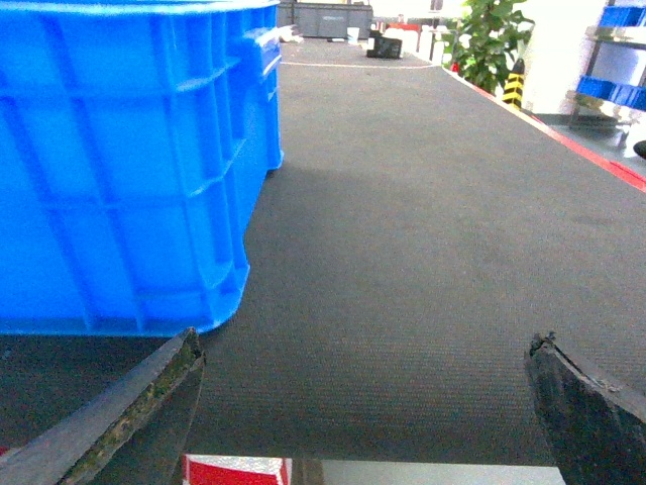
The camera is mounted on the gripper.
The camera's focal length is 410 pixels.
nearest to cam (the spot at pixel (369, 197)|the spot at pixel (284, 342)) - the spot at pixel (284, 342)
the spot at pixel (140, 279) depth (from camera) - 22.1 cm
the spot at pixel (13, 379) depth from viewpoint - 21.7 cm
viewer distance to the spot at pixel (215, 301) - 24.7 cm
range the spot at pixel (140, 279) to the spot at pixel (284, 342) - 9.0 cm
